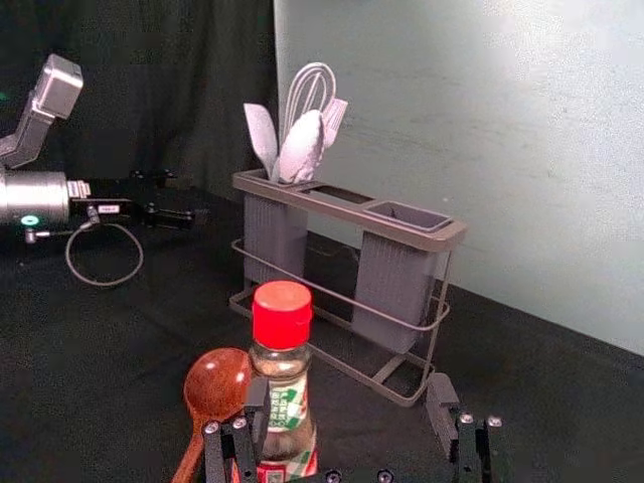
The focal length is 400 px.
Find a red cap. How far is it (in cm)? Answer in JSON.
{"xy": [283, 314], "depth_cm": 19.1}
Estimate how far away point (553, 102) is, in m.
0.717
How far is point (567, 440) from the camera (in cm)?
34.1
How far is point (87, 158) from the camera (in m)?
0.868
